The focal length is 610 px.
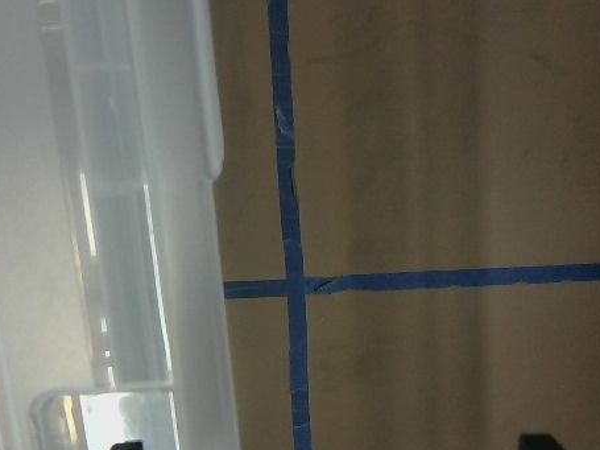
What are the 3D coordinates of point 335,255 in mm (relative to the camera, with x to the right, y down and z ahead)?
(19, 16, 334)

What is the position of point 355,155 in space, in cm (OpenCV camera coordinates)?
(2.9, -3.7, 32.3)

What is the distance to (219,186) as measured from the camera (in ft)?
1.066

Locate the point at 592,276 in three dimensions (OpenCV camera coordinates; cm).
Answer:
(15.9, 2.8, 33.8)

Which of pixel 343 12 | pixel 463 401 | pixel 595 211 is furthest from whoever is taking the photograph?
pixel 463 401

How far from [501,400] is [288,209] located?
165 mm

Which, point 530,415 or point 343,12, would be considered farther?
point 530,415

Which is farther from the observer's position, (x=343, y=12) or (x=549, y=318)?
(x=549, y=318)

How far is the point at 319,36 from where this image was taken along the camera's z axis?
12.22 inches

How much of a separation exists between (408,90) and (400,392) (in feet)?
0.552

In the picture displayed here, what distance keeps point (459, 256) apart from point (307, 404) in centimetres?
12.0

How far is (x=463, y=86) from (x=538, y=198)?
0.072 metres

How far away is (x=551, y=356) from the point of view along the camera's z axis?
13.68 inches

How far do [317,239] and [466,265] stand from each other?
82 millimetres

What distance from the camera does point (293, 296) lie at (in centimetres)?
33.8

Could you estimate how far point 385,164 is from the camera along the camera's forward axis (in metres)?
0.324

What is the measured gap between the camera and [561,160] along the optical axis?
12.78 inches

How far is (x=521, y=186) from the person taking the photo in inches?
12.88

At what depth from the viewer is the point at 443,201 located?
32.8 cm

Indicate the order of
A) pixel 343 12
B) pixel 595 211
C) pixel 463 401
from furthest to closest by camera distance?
pixel 463 401 > pixel 595 211 > pixel 343 12

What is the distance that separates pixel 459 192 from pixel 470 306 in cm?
6.5

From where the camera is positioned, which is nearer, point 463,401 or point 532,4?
point 532,4

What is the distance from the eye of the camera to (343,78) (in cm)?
31.5
